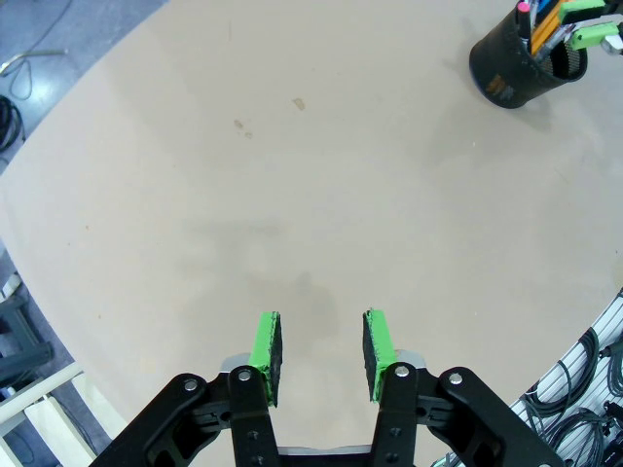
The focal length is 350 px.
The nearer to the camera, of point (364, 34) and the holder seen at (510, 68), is the holder seen at (510, 68).
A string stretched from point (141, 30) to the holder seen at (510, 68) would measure 36.2 centimeters.
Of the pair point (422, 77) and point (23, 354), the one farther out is point (23, 354).
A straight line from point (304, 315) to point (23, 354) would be 132.7 centimeters long.
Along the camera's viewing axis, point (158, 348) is 32.8 centimeters out.
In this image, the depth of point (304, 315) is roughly 32.4 centimeters.
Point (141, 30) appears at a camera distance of 29.7 centimeters.
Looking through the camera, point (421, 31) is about 29.9 centimeters away.
